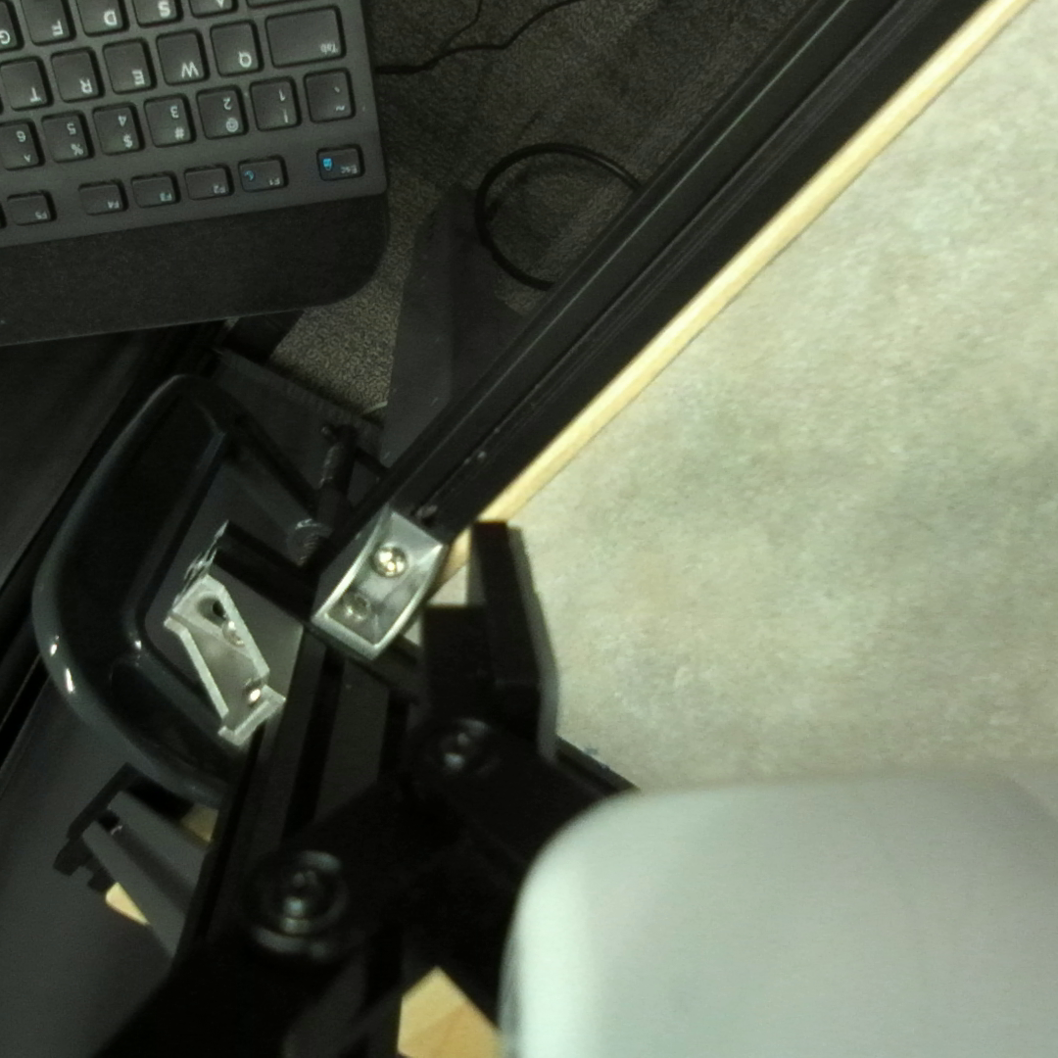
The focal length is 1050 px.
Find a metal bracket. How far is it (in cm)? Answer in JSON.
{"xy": [383, 586], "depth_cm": 26.3}
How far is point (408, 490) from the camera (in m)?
0.260
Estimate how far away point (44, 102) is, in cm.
36.7
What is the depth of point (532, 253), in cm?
106.9
